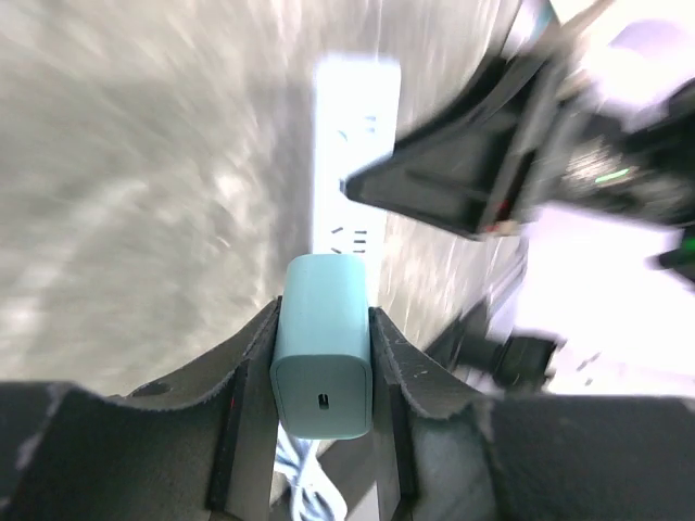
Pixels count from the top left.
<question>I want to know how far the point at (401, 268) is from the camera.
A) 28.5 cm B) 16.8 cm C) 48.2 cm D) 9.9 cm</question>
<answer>C) 48.2 cm</answer>
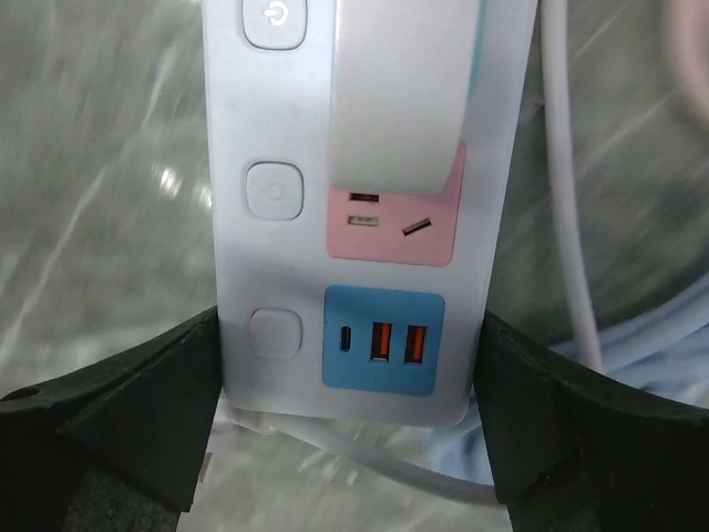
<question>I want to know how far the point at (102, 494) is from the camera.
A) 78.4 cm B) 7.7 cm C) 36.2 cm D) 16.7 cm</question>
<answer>B) 7.7 cm</answer>
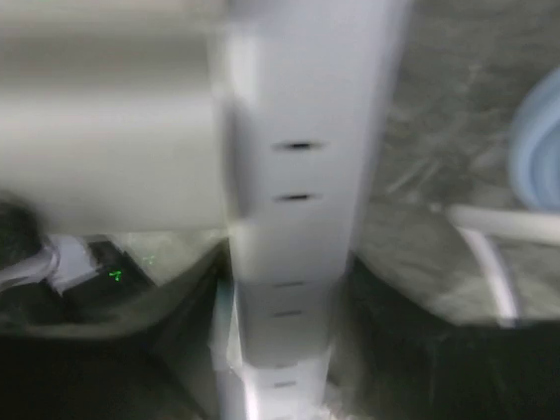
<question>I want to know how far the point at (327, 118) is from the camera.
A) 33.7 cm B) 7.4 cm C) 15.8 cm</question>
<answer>B) 7.4 cm</answer>
